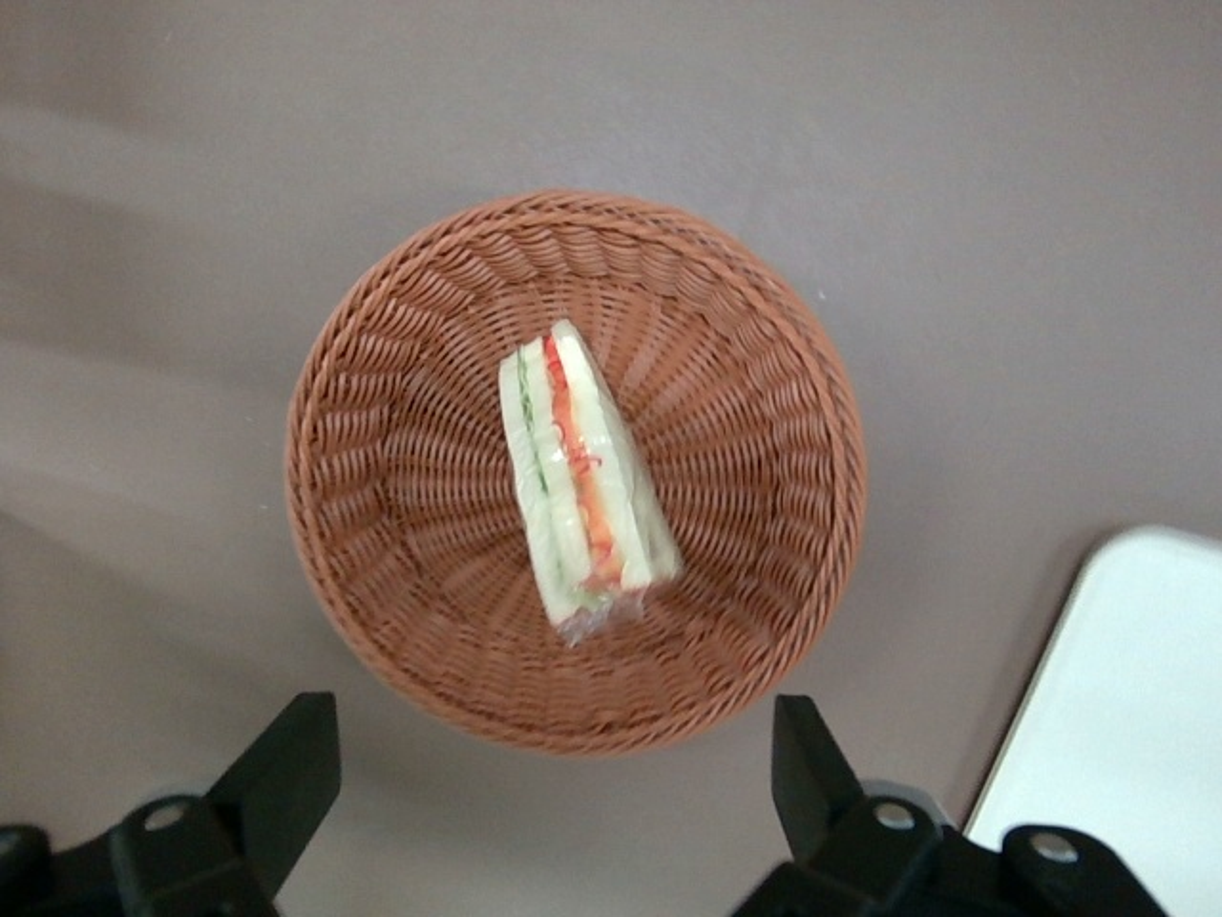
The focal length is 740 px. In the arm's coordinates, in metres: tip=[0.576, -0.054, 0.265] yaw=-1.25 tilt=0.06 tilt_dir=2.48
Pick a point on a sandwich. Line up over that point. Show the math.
Sandwich: at (579, 490)
Going straight down, the gripper lands at: (602, 524)
Error right in the picture: about -0.011 m
Error up in the picture: about 0.012 m
Picture right, in the arm's axes = (cos(yaw), sin(yaw)) = (cos(-1.25), sin(-1.25)) = (0.315, -0.949)
Picture up, in the arm's axes = (-sin(yaw), cos(yaw)) = (0.949, 0.315)
Move = error right * picture right + error up * picture up = -0.011 * (0.315, -0.949) + 0.012 * (0.949, 0.315) = (0.008, 0.014) m
Goal = tip + move = (0.576, -0.054) + (0.008, 0.014) = (0.584, -0.040) m
Distance to move = sqrt(0.008^2 + 0.014^2) = 0.016 m
Lined up already (within 0.02 m)? 0.016 < 0.02, so yes
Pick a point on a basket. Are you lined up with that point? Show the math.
Basket: at (384, 575)
Going straight down, the gripper lands at: (602, 524)
Error right in the picture: about -0.129 m
Error up in the picture: about -0.055 m
Picture right, in the arm's axes = (cos(yaw), sin(yaw)) = (cos(-1.25), sin(-1.25)) = (0.315, -0.949)
Picture up, in the arm's axes = (-sin(yaw), cos(yaw)) = (0.949, 0.315)
Move = error right * picture right + error up * picture up = -0.129 * (0.315, -0.949) + (-0.055) * (0.949, 0.315) = (-0.093, 0.105) m
Goal = tip + move = (0.576, -0.054) + (-0.093, 0.105) = (0.483, 0.051) m
Distance to move = sqrt((-0.093)^2 + 0.105^2) = 0.140 m
Lined up (within 0.02 m)? 0.140 >= 0.02, so no
